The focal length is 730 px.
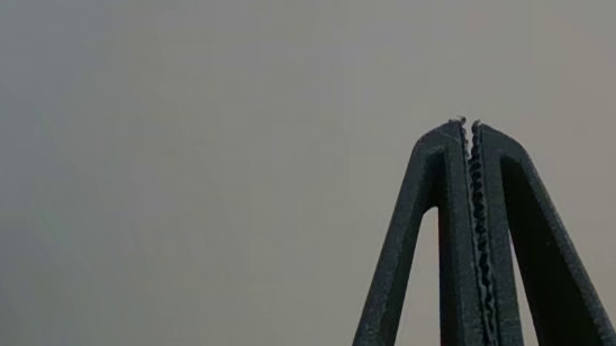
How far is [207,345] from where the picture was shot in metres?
0.723

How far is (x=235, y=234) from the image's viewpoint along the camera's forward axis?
2.104 feet

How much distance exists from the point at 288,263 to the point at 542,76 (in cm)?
27.7

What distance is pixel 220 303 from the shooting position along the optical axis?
689mm

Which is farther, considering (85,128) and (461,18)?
(85,128)

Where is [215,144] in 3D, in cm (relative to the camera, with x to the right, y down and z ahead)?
(-7.2, -2.3, 59.6)

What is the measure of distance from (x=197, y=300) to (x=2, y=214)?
18.9 centimetres

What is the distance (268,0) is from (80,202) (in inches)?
10.42

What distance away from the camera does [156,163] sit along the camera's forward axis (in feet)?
2.032

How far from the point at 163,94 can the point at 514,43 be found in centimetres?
27.1

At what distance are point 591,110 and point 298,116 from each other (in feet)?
0.722

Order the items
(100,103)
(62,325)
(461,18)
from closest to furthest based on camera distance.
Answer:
(461,18) < (100,103) < (62,325)

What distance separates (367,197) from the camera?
23.33 inches

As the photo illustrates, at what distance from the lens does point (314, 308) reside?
67.0 centimetres

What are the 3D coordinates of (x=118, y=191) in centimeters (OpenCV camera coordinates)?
(-15.9, 1.6, 64.2)

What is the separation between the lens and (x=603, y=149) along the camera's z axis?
1.708ft

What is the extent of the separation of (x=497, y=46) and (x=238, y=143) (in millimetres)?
218

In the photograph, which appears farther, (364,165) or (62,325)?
(62,325)

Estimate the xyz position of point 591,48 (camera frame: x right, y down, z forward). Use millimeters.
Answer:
(196, -86, 481)

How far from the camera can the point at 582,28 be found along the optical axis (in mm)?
474

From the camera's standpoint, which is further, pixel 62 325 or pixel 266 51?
pixel 62 325

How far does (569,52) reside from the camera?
19.12 inches

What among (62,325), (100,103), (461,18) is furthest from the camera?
(62,325)
